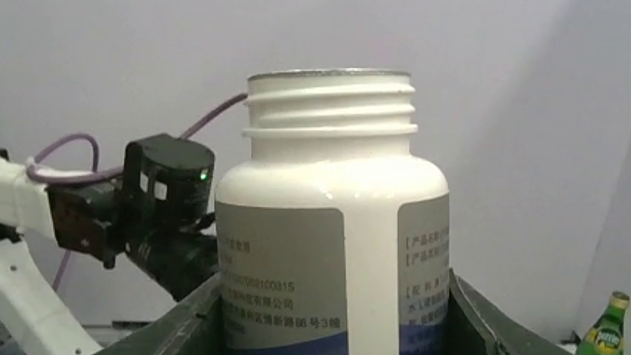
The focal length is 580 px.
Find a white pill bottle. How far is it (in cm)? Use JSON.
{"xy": [333, 221], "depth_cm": 10.5}
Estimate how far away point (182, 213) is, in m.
0.457
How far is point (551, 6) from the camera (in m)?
0.857
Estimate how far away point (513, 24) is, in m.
0.859
